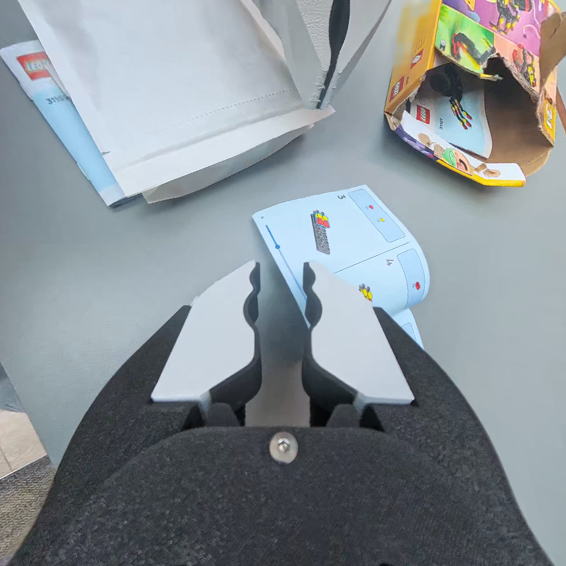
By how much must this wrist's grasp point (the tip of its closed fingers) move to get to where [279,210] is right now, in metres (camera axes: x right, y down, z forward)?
(-0.002, -0.043, 0.030)

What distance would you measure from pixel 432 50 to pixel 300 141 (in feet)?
0.383

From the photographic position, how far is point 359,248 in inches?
6.63

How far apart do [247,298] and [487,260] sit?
263mm

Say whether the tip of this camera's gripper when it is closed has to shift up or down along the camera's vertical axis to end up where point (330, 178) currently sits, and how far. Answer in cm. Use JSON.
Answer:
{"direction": "up", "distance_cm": 7.5}

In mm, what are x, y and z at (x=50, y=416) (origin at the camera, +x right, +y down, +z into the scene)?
(-127, 73, 130)

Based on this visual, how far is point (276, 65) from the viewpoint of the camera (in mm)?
154

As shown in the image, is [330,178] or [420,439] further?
[330,178]

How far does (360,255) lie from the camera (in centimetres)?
16.7

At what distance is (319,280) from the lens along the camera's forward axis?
0.109 m

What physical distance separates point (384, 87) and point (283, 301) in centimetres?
22.0

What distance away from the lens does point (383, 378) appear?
68 mm

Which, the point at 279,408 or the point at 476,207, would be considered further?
the point at 476,207

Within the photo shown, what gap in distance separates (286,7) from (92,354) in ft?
0.647

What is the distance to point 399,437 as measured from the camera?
5.5 cm

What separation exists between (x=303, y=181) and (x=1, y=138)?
183mm

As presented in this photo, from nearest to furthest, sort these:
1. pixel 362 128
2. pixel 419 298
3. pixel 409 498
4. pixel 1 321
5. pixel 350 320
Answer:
pixel 409 498 < pixel 350 320 < pixel 1 321 < pixel 419 298 < pixel 362 128

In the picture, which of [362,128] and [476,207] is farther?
[476,207]

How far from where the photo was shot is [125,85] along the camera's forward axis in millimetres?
132

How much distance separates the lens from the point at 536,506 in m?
0.231

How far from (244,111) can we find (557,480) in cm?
44.2

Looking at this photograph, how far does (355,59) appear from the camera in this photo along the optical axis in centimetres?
12.1

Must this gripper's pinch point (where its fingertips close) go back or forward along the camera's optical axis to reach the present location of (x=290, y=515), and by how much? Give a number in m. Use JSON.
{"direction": "back", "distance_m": 0.102}

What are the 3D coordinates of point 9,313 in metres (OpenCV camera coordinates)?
(-0.148, 0.017, 0.129)

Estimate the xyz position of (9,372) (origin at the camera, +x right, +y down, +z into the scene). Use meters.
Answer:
(-0.146, 0.048, 0.127)

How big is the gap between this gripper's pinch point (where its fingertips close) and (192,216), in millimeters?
72

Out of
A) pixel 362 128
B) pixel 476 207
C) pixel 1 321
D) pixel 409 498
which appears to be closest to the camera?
pixel 409 498
